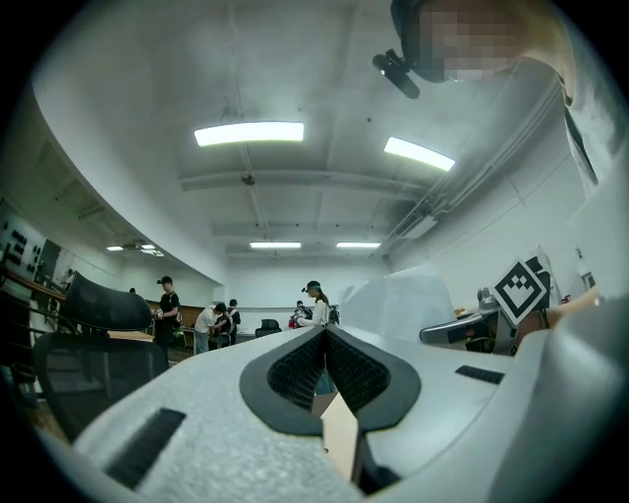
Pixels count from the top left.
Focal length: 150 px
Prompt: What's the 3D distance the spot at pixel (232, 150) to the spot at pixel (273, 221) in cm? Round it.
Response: It comes to 193 cm.

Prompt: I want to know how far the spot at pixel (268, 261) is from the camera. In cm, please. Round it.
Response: Estimated at 465 cm.

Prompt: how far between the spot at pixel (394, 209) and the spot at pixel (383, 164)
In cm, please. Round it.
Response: It comes to 144 cm.

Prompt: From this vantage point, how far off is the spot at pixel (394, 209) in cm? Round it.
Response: Roughly 361 cm from the viewpoint.

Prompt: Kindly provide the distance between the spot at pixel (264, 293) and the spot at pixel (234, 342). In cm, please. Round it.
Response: Close to 172 cm.

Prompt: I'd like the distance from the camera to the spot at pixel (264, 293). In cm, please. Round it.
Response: Roughly 427 cm.

